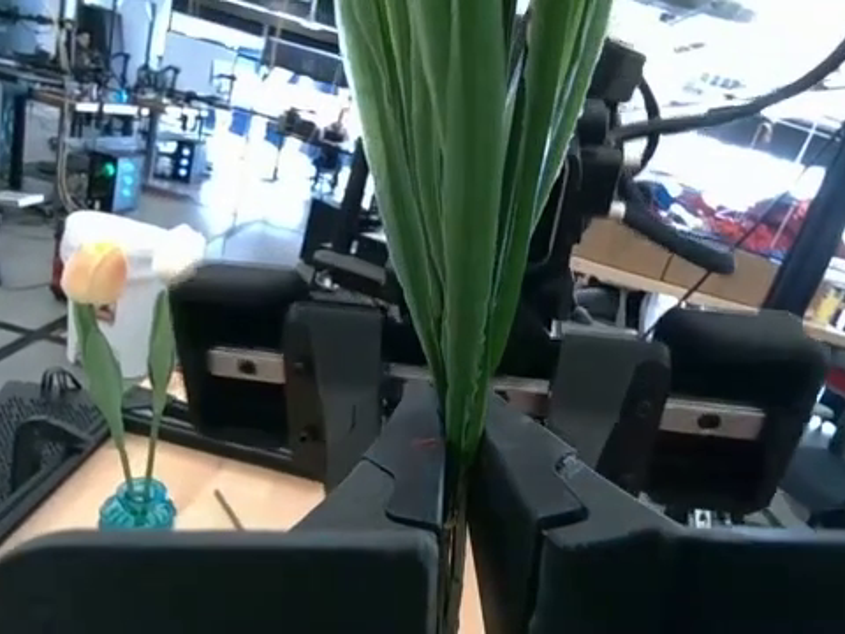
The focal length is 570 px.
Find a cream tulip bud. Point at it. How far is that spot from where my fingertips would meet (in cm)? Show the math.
Where the fingertips would meet: pixel (452, 422), depth ≈ 11.0 cm
Cream tulip bud: pixel (95, 272), depth ≈ 31.7 cm
Forward = object depth - fingertip depth = 31.7 - 11.0 = 20.7 cm
Right of the fingertips ≈ -17.9 cm
Down from the fingertips ≈ -4.7 cm
Total distance = √(forward² + right² + down²) = √(20.7² + (-17.9)² + (-4.7)²) = 27.8 cm
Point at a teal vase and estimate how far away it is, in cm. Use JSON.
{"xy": [138, 509], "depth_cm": 42.6}
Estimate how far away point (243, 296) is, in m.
0.169
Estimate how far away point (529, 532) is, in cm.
6.5
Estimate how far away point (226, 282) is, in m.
0.170
